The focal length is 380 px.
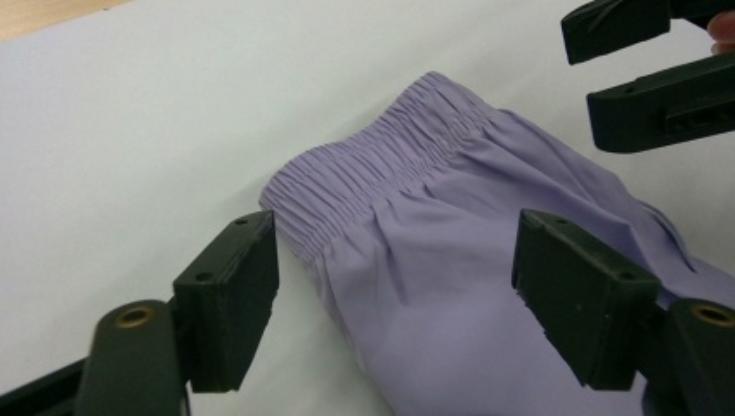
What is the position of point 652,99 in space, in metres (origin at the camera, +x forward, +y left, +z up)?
(0.121, -0.093, 0.036)

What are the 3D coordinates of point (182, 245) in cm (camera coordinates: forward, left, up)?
(17.0, 8.3, -1.7)

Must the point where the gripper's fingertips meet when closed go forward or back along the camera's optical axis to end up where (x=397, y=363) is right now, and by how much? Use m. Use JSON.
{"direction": "forward", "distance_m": 0.023}

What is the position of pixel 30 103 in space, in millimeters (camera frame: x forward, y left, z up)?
(197, 178, 56)

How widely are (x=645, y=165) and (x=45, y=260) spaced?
0.334 m

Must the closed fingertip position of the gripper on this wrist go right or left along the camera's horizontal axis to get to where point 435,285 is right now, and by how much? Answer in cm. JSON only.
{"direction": "right", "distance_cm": 2.0}

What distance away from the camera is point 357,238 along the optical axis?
0.532 ft

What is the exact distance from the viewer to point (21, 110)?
0.195 meters

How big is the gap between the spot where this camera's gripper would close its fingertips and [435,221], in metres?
0.060

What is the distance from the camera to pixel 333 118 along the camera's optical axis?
0.735ft

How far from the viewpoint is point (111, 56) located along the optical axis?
0.732 feet

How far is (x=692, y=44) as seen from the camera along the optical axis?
33.2cm

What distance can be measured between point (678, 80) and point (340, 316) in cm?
14.3

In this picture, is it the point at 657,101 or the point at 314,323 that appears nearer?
the point at 657,101

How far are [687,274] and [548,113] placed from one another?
0.125 metres

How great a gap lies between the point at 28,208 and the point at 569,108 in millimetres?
317

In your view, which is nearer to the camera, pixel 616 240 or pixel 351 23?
pixel 616 240

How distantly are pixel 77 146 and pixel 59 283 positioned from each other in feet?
0.242

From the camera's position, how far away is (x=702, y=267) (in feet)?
0.638

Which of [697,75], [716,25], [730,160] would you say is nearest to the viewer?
[697,75]

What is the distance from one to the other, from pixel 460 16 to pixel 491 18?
28mm

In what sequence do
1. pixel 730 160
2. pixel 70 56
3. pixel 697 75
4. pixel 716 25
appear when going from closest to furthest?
pixel 697 75 < pixel 716 25 < pixel 70 56 < pixel 730 160

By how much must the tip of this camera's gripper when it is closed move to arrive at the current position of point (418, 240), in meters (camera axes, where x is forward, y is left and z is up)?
(0.051, -0.013, -0.006)

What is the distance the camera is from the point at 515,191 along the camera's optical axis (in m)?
0.184

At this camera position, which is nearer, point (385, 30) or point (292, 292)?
point (292, 292)

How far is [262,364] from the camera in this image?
150mm

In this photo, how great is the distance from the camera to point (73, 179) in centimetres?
17.9
